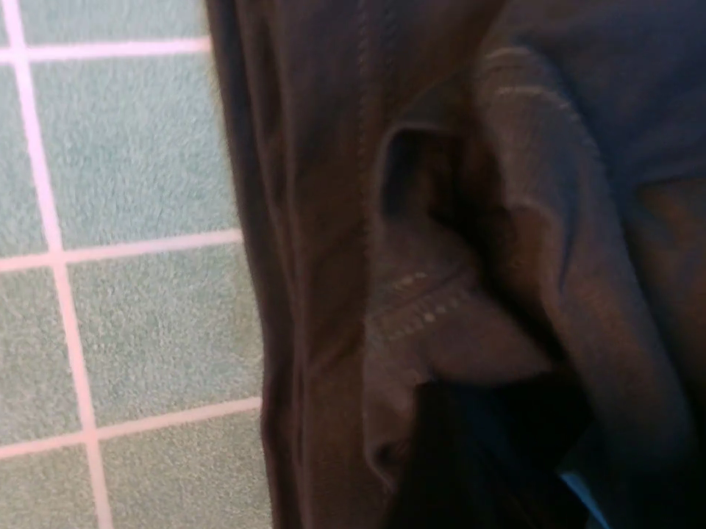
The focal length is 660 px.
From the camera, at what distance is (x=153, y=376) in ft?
0.46

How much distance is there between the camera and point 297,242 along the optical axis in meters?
0.13

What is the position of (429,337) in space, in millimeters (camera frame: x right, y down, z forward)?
(13, 12, 111)

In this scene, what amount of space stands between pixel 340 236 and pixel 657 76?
0.06 metres

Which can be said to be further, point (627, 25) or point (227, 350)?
point (227, 350)

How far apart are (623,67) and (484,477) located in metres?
0.07

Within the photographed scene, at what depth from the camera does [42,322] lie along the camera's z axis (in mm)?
132

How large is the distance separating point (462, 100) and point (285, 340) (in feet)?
0.20

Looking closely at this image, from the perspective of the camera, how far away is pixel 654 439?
0.10m

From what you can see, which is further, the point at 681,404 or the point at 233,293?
the point at 233,293

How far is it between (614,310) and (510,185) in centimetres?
2.5

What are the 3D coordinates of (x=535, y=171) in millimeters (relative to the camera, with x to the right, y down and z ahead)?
(29, -15, 106)

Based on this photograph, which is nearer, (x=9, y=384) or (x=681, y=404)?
(x=681, y=404)

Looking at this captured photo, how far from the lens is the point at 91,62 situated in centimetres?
12.5

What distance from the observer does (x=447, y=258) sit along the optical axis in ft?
0.37

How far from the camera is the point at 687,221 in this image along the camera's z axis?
11.7cm

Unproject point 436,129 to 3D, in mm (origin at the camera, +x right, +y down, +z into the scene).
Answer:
(15, -24, 117)

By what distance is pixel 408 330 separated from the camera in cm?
11.2

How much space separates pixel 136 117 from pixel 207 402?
62 mm

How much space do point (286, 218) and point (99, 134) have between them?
1.53 inches

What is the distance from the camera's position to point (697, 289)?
0.11 m
